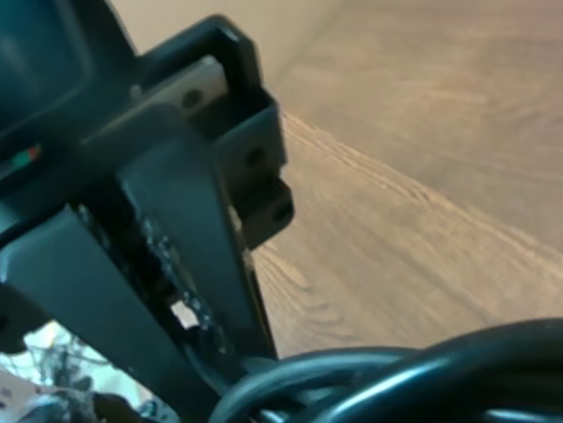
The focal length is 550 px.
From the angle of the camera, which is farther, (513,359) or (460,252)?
(460,252)

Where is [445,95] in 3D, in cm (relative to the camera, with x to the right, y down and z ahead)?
(19.5, -13.8, 66.6)

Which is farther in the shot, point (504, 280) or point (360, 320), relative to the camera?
point (360, 320)

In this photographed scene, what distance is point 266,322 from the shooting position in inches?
4.44

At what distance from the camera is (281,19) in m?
0.98

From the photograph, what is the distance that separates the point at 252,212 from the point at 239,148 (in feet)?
0.07

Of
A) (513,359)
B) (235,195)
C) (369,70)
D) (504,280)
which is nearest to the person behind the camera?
(513,359)

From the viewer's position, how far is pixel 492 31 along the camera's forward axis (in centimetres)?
68.1

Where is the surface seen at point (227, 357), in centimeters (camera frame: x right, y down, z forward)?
(-1.0, 2.8, 10.5)

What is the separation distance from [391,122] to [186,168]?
0.62 metres

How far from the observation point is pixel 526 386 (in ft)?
0.22

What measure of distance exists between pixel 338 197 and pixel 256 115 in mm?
538

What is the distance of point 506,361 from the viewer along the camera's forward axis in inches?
2.63

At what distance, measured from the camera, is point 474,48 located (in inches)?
26.98

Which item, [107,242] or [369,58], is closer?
[107,242]

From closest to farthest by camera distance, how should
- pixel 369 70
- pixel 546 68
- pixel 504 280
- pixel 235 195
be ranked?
pixel 235 195 → pixel 504 280 → pixel 546 68 → pixel 369 70

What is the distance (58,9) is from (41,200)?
0.147ft

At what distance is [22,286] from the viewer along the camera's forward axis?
0.340ft

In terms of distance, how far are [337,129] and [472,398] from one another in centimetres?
72.5

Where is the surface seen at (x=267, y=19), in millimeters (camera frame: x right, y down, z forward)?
(-25, -338, 974)

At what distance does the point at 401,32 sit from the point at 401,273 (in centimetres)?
43.6

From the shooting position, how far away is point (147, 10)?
894mm

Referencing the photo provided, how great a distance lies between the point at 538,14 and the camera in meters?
0.65
